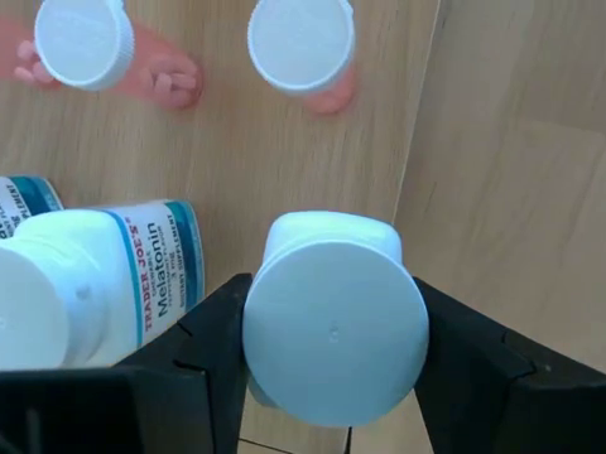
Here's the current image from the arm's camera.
From the lens, the point at [149, 360] is about 0.063 meters away.
Seen from the camera, the cap @ [335, 331] lies at a depth of 0.079 meters.
The actual distance between the point at [445, 146] and the point at [41, 355] is close to 0.181 meters.
From the lens, the point at [119, 146] is about 0.177 meters away.
The point at [179, 251] and the cap @ [335, 331] are 0.090 meters apart.
Between the point at [179, 251] and the point at [472, 53], the more distant from the lens is the point at [472, 53].
